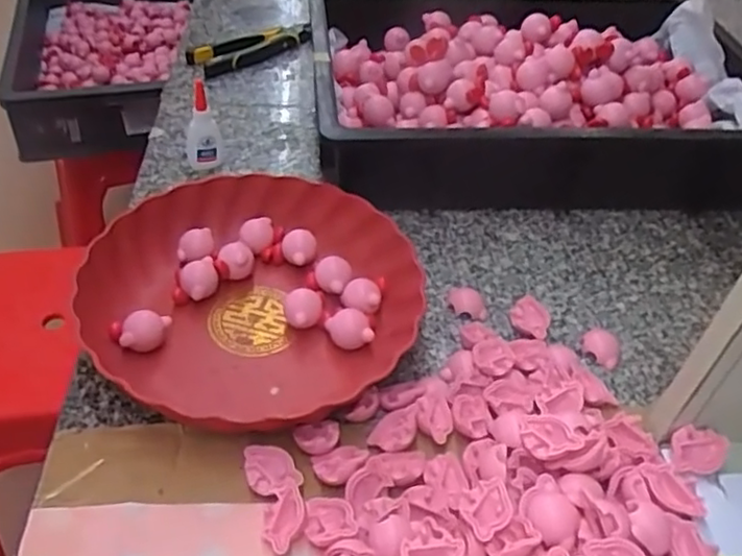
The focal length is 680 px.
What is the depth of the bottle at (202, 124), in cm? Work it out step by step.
Edge pixels: (201, 79), (200, 170)
Real span ≈ 8.7 cm
Span in the image = sqrt((201 - 200)^2 + (170 - 79)^2) = 91 px
Depth = focal length * real span / span in the image = 680 * 8.7 / 91 = 65.0 cm
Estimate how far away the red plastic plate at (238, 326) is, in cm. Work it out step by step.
Edge pixels: (72, 304), (426, 304)
Real span ≈ 26.5 cm
Span in the image = 426 - 72 = 354 px
Depth = focal length * real span / span in the image = 680 * 26.5 / 354 = 50.9 cm
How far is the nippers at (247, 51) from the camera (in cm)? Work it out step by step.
Edge pixels: (187, 64), (311, 35)
Real span ≈ 16.0 cm
Span in the image = sqrt((311 - 187)^2 + (64 - 35)^2) = 127 px
Depth = focal length * real span / span in the image = 680 * 16.0 / 127 = 85.7 cm
